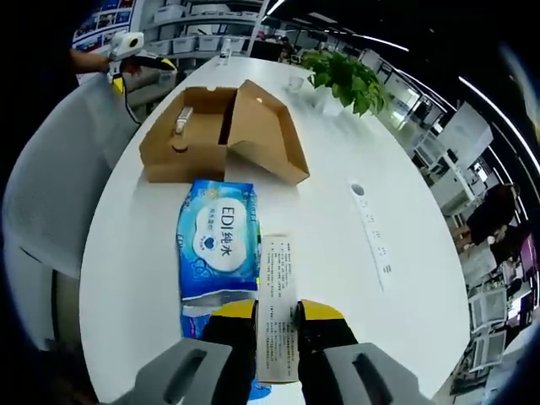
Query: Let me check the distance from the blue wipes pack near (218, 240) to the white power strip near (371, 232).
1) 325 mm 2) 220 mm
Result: 1)
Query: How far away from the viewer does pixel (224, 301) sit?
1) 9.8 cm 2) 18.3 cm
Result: 2)
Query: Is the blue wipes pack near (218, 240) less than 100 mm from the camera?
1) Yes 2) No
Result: 2)
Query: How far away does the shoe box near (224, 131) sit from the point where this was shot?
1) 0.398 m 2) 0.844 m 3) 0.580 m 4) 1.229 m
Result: 1)
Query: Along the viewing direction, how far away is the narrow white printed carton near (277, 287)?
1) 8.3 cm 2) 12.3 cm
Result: 2)
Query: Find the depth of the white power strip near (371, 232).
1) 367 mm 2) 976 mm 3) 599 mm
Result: 1)
